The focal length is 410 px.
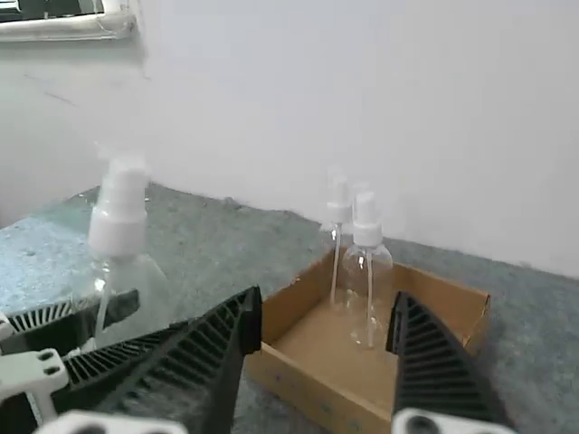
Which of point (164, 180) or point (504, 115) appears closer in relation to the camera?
point (504, 115)

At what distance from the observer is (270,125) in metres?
0.685

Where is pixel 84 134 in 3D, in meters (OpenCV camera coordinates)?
(-0.491, -0.193, 0.944)

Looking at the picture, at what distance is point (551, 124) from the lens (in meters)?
0.482

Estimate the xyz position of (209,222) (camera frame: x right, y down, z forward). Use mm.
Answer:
(-155, 9, 715)

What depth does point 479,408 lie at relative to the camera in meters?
0.079

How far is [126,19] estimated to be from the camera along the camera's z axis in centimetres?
66.6

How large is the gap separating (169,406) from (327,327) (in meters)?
0.414

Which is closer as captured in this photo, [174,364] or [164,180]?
[174,364]

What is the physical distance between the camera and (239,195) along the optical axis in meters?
0.804

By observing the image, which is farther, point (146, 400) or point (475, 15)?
point (475, 15)

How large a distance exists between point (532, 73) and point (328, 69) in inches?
10.10

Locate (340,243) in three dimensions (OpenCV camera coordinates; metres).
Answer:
(0.047, 0.028, 0.438)

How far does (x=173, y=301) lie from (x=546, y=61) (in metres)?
0.529

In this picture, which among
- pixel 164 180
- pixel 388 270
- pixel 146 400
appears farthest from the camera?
pixel 164 180

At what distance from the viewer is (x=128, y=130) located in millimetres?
863

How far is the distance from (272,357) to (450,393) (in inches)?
11.75

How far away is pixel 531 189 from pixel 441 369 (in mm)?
521

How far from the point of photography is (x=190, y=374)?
0.090 metres

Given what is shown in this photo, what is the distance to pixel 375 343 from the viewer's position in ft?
1.495

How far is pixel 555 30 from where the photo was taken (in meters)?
0.435

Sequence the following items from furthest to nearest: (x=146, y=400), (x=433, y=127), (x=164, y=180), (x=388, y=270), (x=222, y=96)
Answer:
(x=164, y=180), (x=222, y=96), (x=433, y=127), (x=388, y=270), (x=146, y=400)

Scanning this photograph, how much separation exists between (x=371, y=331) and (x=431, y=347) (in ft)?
1.223
